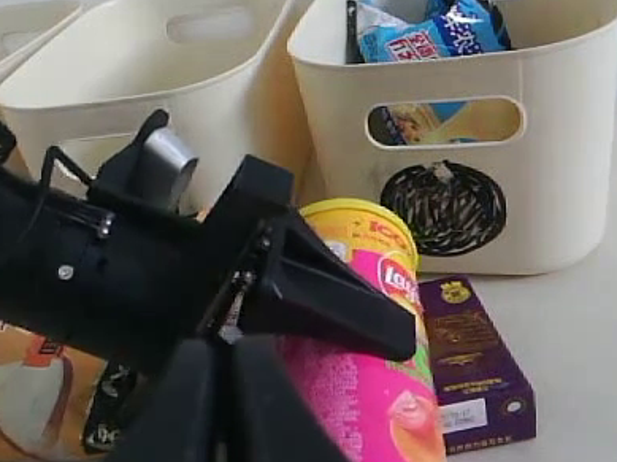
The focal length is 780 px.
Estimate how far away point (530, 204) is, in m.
0.425
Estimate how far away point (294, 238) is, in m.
0.265
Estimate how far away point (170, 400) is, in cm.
9.4
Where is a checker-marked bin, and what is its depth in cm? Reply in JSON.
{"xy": [511, 205], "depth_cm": 42.8}
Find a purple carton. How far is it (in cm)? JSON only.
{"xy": [482, 391], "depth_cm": 34.9}
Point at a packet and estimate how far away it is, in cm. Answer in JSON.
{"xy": [29, 399], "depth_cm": 40.2}
